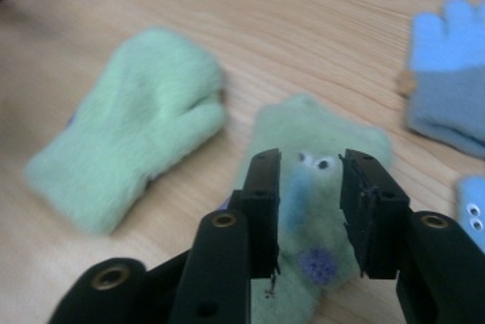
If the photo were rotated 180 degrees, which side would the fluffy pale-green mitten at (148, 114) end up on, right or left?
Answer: right
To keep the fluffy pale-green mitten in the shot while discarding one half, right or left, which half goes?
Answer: right
